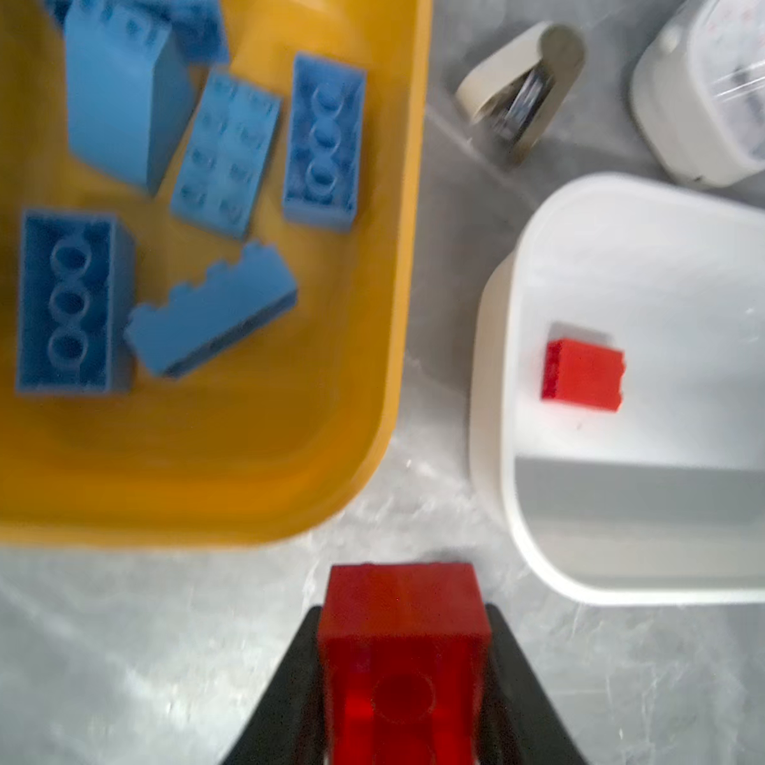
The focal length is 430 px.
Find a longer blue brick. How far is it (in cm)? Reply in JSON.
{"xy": [131, 94], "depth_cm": 16.4}
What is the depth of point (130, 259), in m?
0.180
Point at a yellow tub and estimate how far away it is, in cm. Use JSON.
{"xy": [229, 455], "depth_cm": 19.3}
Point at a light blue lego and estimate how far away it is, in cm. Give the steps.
Location: (208, 317)
Edge pixels: (136, 354), (285, 266)
Span in pixels = sqrt((285 - 136)^2 + (354 - 266)^2) = 173 px
Physical span ≈ 6.3 cm
Depth = focal length * physical span / span in pixels = 430 * 6.3 / 173 = 15.7 cm
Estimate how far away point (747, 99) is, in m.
0.236
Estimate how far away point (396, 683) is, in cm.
7.1
